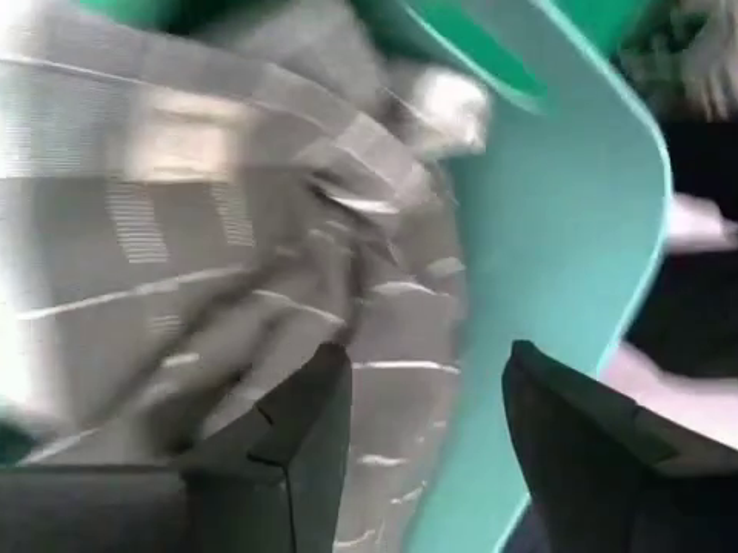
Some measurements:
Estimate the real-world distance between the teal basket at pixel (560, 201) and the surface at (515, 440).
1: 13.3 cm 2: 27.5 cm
1: 13.3 cm
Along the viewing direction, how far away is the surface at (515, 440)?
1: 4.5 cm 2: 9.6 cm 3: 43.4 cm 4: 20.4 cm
2: 9.6 cm
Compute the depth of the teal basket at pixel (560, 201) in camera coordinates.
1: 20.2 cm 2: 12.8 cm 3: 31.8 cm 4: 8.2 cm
1: 20.2 cm
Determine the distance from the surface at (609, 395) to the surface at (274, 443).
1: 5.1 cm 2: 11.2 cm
1: 5.1 cm
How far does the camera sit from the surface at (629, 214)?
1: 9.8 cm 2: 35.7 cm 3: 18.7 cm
3: 18.7 cm
